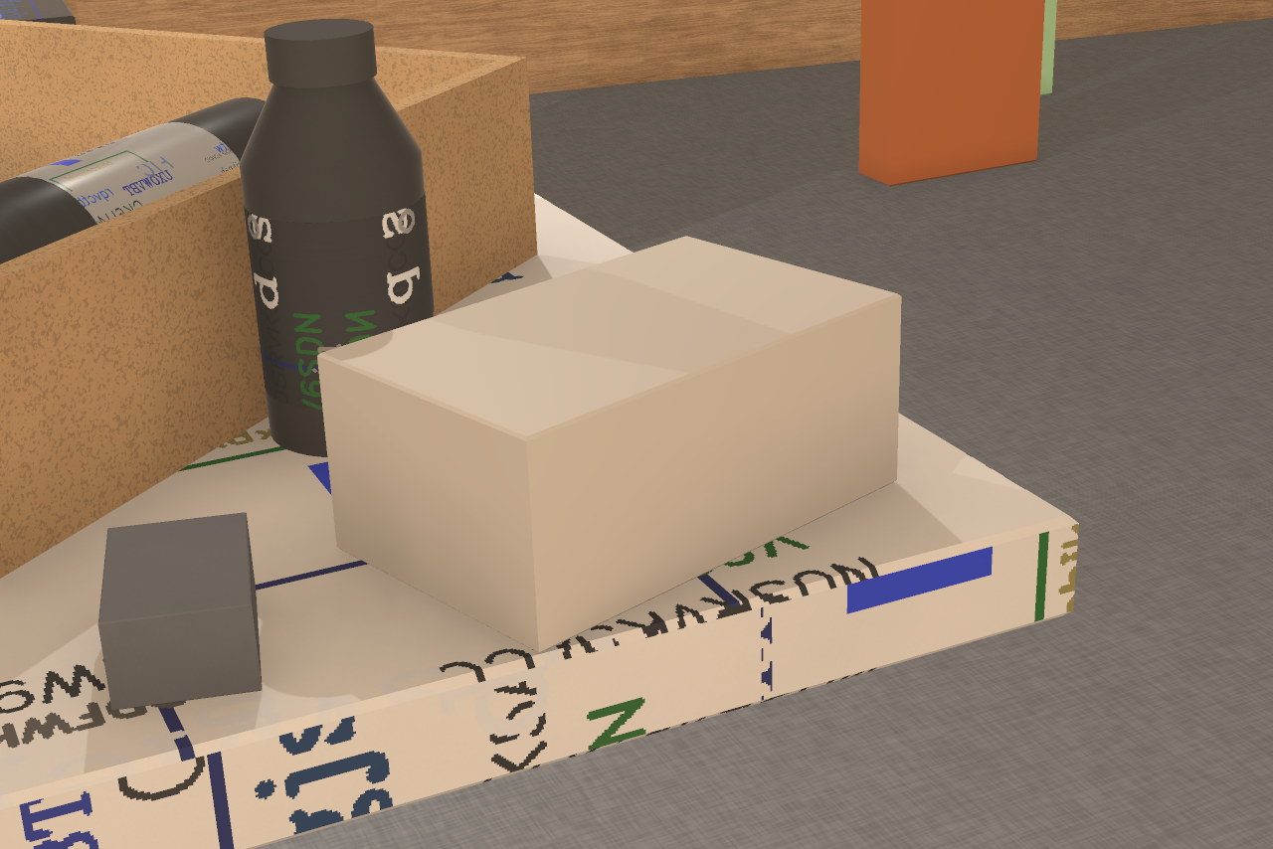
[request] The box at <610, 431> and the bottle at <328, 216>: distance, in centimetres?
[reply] Straight line: 12.9 centimeters.
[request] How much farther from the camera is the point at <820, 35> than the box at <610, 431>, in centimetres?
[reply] The point at <820, 35> is 356.7 centimeters farther back.
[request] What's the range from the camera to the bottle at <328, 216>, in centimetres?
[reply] 51.8 centimeters or so.
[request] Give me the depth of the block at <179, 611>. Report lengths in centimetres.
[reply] Around 41.6 centimeters.
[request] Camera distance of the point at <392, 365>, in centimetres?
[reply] Roughly 46.0 centimeters from the viewpoint.
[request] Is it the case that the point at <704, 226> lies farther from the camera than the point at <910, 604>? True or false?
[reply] True.
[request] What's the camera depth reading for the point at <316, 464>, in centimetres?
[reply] 54.2 centimeters, roughly.
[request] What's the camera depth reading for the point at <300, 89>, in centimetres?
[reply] I'd estimate 51.7 centimeters.
